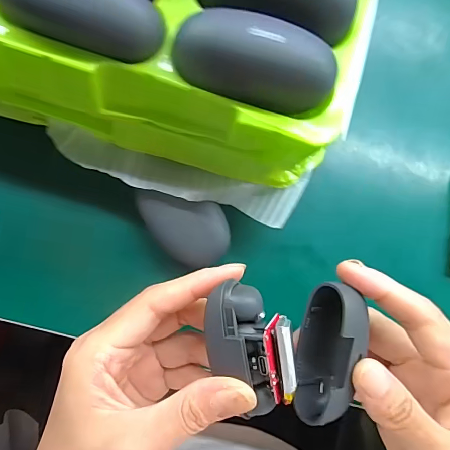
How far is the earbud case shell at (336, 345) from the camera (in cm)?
18.5
